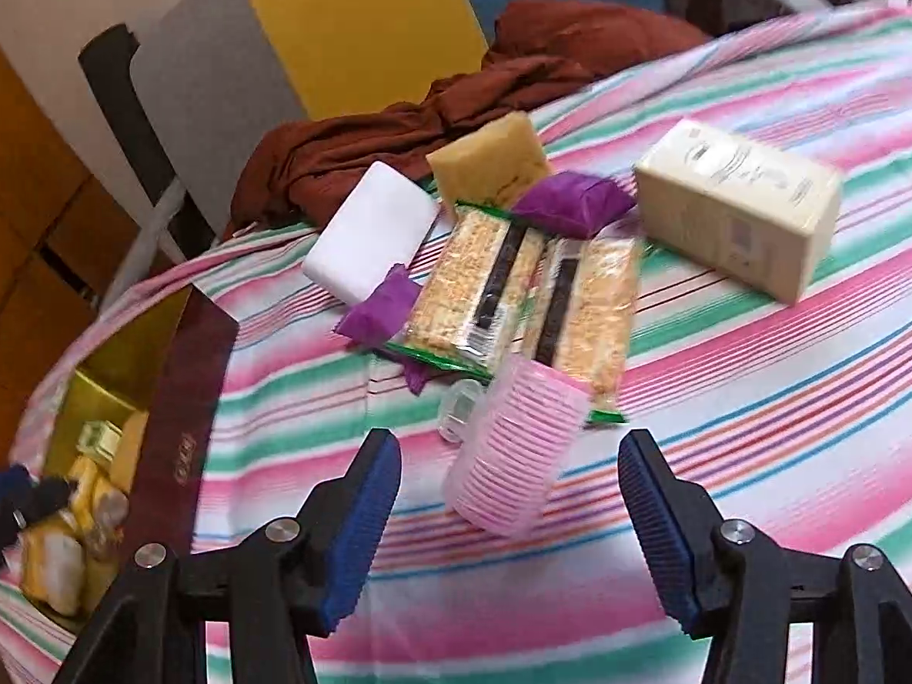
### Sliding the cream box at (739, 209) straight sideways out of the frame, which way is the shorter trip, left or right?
right

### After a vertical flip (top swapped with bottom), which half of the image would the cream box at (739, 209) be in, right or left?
right

